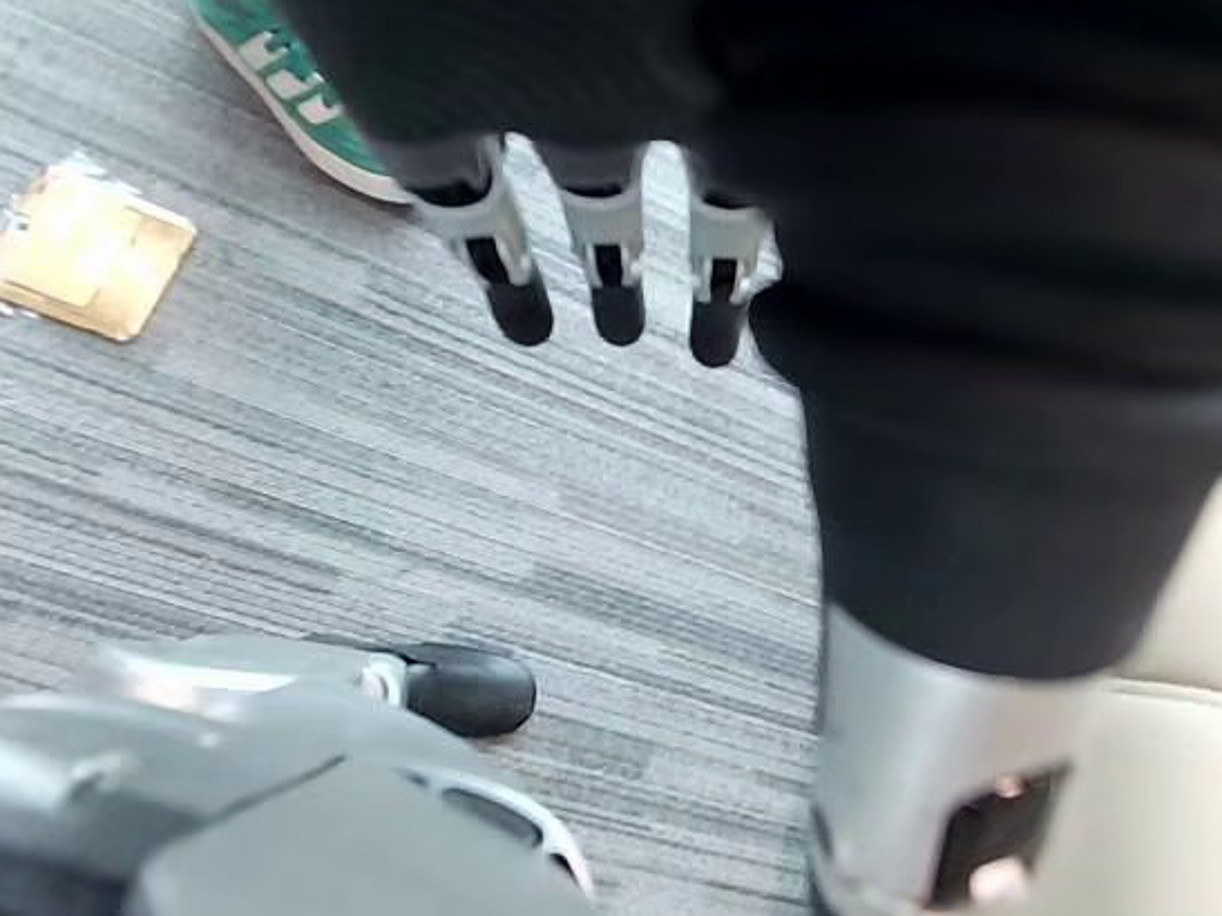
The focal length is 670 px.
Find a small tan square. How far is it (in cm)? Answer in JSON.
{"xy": [77, 244], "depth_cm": 48.5}
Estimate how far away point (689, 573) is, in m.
0.598
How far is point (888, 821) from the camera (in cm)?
9.4
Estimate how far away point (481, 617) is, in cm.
53.5
